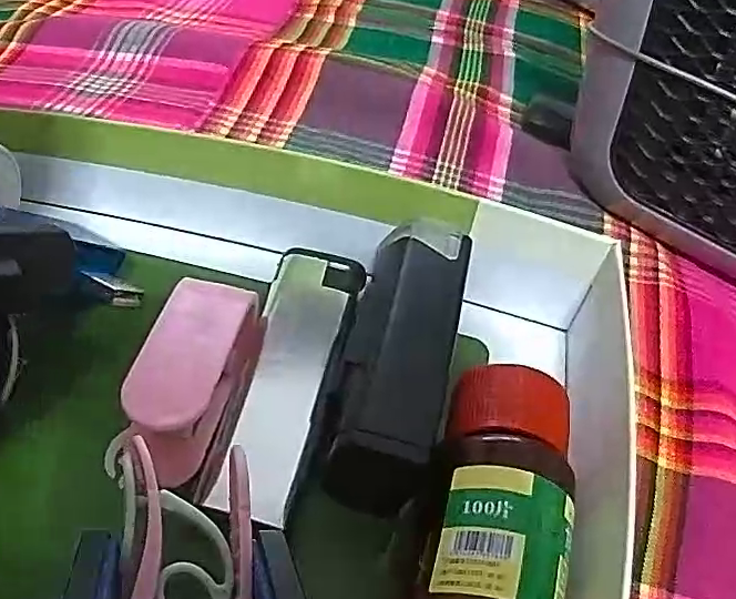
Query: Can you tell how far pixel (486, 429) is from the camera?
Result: 0.128 metres
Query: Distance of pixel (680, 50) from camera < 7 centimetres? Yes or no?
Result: no
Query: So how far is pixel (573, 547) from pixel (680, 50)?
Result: 0.136 metres
